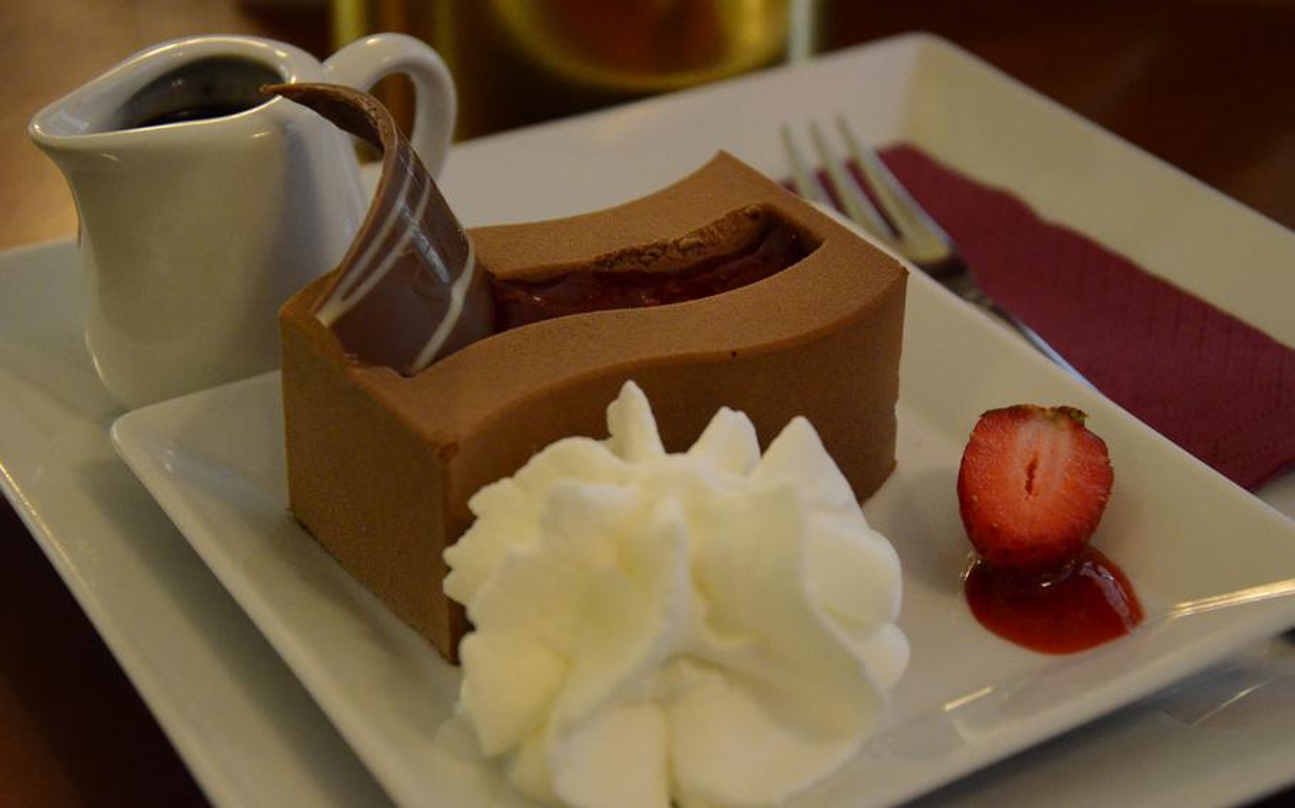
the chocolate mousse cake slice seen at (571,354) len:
10.3 centimeters.
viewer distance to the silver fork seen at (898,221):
53.7 centimeters.
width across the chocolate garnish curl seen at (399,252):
2.3 centimeters.
